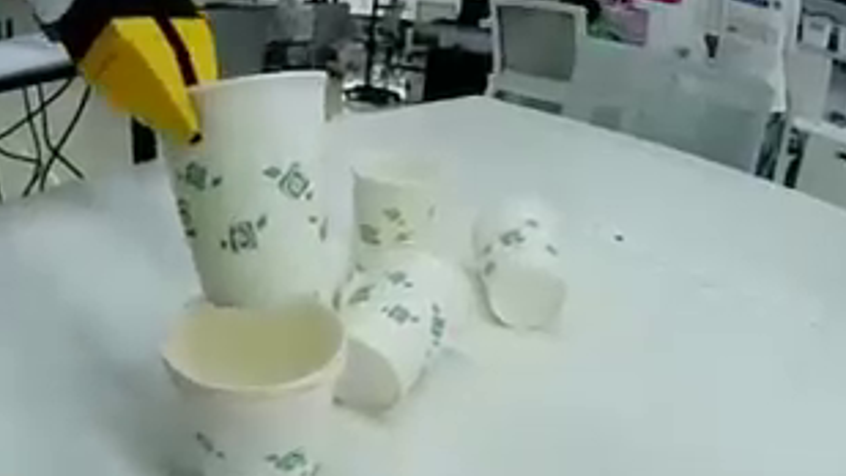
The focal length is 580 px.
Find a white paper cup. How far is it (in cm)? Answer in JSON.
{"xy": [403, 310], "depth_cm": 30.6}
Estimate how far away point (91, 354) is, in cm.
33.1
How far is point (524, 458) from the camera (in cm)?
28.4
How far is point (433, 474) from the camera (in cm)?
27.2
